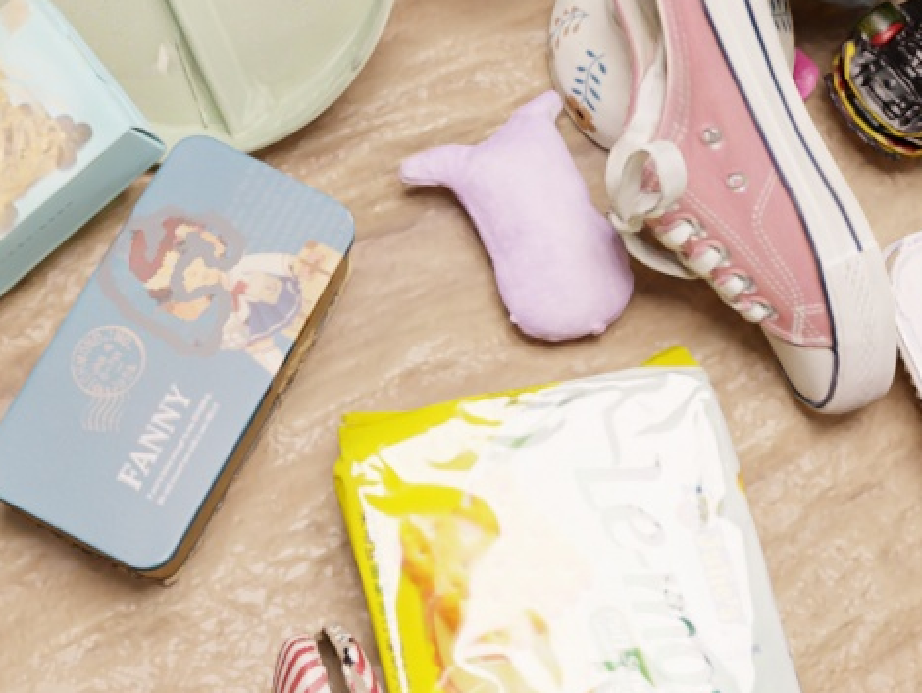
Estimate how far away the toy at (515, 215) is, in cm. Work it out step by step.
Opposite edges: (498, 127), (598, 336)
Real span ≈ 10.0 cm
Span in the image = sqrt((598 - 498)^2 + (336 - 127)^2) = 232 px
Focal length ≈ 1800 px
Distance from the camera = focal length * real span / span in the image = 1800 * 10.0 / 232 = 77.6 cm
